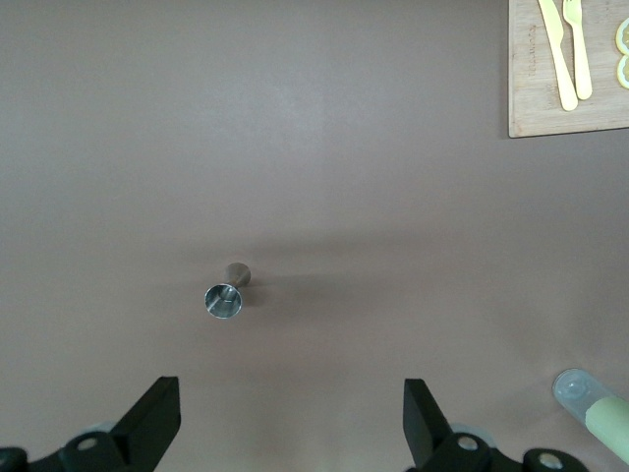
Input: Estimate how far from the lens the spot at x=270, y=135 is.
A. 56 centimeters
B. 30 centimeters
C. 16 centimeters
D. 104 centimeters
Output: A
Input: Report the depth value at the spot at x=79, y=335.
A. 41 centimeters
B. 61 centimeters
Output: B
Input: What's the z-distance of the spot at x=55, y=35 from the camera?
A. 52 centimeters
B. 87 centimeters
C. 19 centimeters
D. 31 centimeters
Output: A
